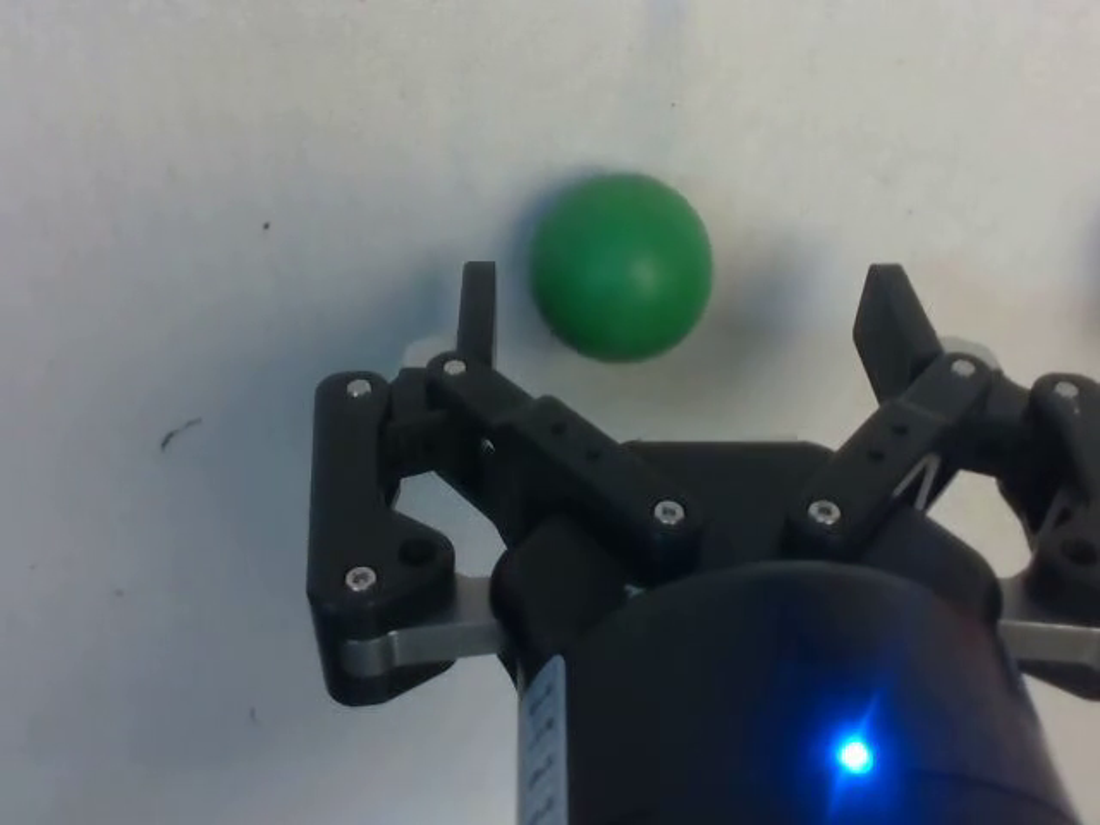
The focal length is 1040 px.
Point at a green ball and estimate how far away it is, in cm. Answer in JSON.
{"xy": [621, 250], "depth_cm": 22.7}
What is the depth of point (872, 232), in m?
0.271
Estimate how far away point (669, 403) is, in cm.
29.9
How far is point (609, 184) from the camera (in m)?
0.235
